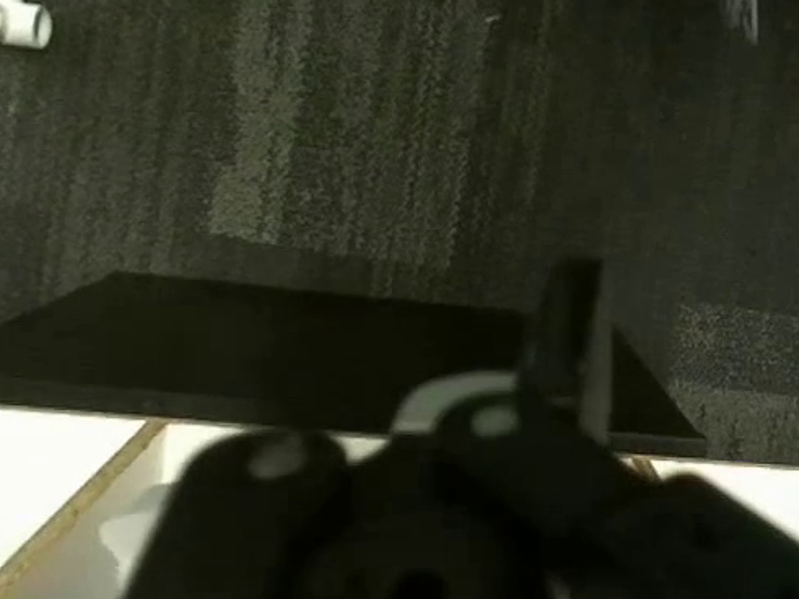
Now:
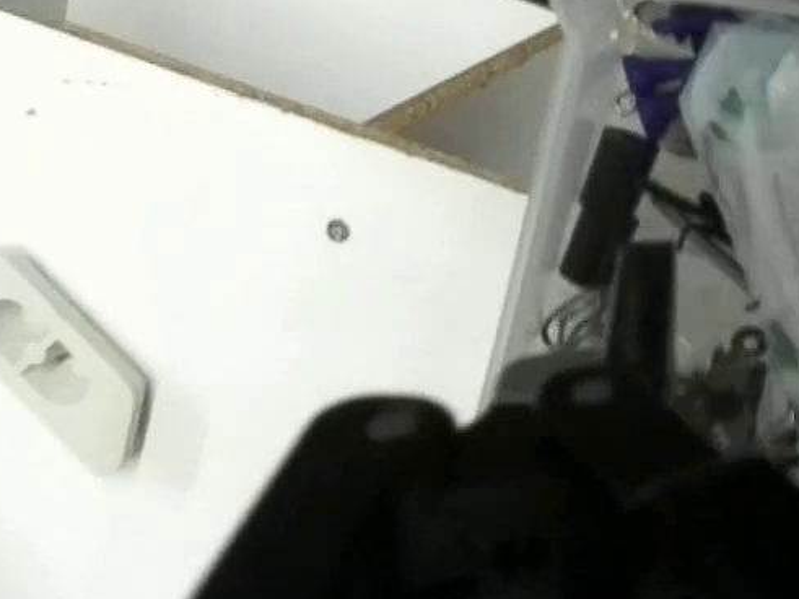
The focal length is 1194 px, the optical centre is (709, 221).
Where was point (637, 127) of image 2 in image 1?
hidden
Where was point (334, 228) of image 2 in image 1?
out of view
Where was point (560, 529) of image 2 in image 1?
on the gripper
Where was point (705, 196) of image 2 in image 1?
out of view
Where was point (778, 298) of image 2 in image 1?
out of view
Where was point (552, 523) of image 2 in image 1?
on the gripper
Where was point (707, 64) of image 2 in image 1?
hidden
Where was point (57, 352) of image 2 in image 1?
out of view
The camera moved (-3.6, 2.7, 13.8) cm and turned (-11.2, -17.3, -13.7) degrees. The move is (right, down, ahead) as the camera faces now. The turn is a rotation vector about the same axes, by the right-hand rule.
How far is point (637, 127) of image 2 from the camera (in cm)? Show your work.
In image 1: hidden, so can't triangulate
Depth by eye ≈ 23.8 cm
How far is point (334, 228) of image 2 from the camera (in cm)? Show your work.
In image 1: out of view, so can't triangulate
Depth by eye ≈ 38.3 cm
